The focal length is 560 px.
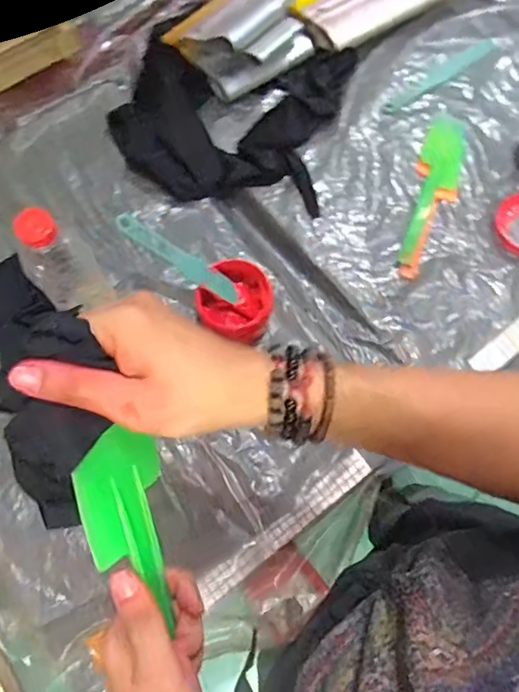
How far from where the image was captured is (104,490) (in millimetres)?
309

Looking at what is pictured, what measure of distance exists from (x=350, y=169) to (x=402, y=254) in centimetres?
14.4

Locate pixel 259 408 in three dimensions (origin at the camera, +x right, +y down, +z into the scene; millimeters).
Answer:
(0, 34, 305)

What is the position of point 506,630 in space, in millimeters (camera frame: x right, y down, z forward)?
(121, 139, 272)

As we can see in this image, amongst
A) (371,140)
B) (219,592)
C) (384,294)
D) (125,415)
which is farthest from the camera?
(371,140)

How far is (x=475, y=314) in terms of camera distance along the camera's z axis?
0.70 metres

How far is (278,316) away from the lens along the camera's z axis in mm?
683

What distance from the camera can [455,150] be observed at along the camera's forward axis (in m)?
0.78

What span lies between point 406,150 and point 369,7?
227 millimetres

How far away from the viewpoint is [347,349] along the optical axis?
0.69 metres

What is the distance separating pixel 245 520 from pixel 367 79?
2.080 feet

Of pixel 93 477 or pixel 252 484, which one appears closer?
pixel 93 477

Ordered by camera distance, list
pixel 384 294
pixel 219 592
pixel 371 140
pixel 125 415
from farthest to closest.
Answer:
pixel 371 140
pixel 384 294
pixel 219 592
pixel 125 415

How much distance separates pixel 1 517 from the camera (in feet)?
2.02

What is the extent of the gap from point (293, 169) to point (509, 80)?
372 millimetres

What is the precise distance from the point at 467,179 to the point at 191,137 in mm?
384

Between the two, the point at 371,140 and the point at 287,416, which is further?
the point at 371,140

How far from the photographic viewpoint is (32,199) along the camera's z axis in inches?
29.23

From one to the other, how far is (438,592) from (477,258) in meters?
0.50

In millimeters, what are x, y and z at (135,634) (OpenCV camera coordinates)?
(-72, 167, 321)

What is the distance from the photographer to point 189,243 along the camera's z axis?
2.345 feet

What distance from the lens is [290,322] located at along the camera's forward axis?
681 mm

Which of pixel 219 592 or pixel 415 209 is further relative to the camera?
pixel 415 209
